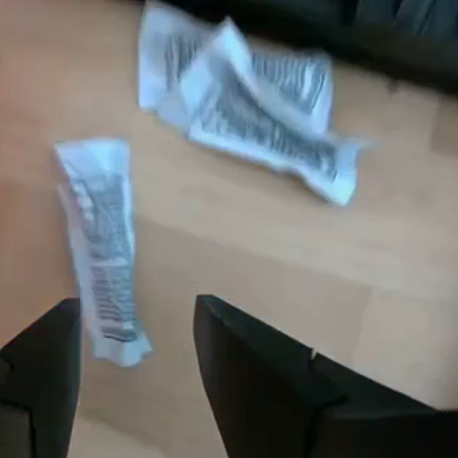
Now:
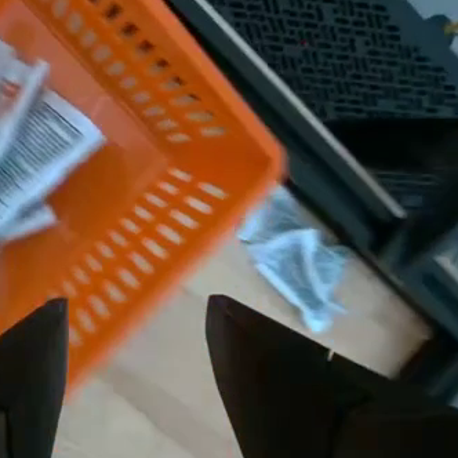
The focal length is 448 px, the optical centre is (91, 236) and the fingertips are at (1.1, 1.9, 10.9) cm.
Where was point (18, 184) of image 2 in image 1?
out of view
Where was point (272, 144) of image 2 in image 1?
out of view
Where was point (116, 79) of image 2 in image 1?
out of view
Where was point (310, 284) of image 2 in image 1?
[280, 118]
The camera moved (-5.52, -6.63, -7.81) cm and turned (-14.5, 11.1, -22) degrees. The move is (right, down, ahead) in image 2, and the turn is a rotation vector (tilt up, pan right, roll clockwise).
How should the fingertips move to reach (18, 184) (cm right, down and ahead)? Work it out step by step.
Same point in image 1: out of view, so can't triangulate
Depth: about 15.9 cm
Right of the camera = (x - centre x) * depth / focal length = (18 - 91) * 15.9 / 448 = -2.6 cm
Down from the camera = (y - centre y) * depth / focal length = (184 - 236) * 15.9 / 448 = -1.8 cm
From the fingertips = (right, down, depth) - fingertips = (-2.6, -1.8, 15.9) - (1.1, 1.9, 10.9) = (-3.7, -3.7, 5.0) cm
Would the fingertips close on that exact spot? no
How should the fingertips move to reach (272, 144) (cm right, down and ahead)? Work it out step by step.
Same point in image 1: out of view, so can't triangulate
Depth: about 13.1 cm
Right of the camera = (x - centre x) * depth / focal length = (272 - 91) * 13.1 / 448 = 5.3 cm
Down from the camera = (y - centre y) * depth / focal length = (144 - 236) * 13.1 / 448 = -2.7 cm
From the fingertips = (right, down, depth) - fingertips = (5.3, -2.7, 13.1) - (1.1, 1.9, 10.9) = (4.2, -4.6, 2.2) cm
Would the fingertips close on that exact spot? no
